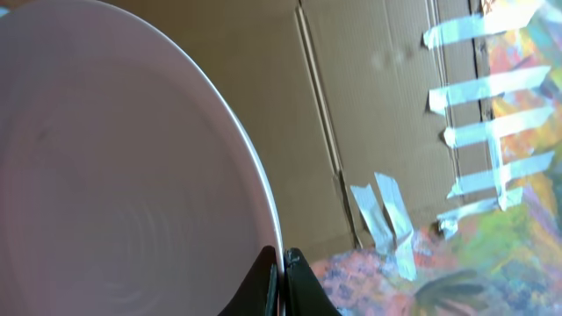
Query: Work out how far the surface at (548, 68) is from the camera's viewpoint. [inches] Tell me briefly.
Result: From the lens, the surface at (548, 68) is about 27.9 in away.
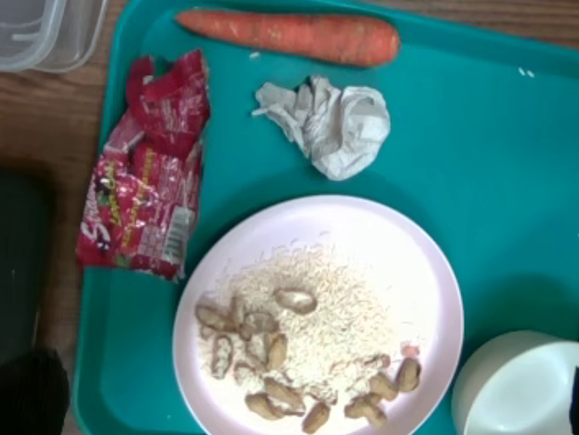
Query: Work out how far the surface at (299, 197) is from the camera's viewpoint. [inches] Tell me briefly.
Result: From the lens, the surface at (299, 197) is about 12.6 in away.
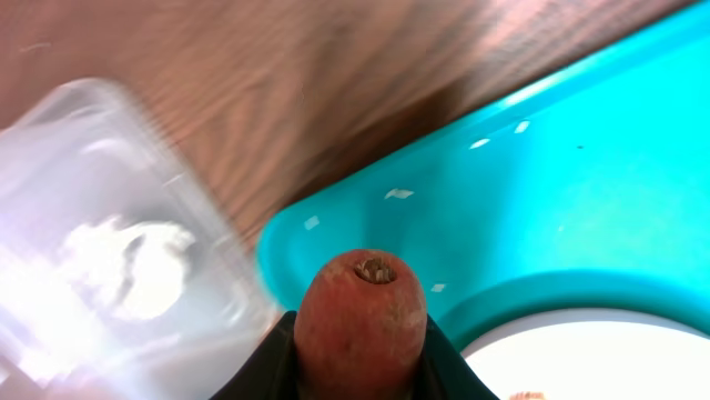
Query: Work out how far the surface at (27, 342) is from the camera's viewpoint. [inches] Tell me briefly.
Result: From the lens, the surface at (27, 342) is about 13.5 in away.
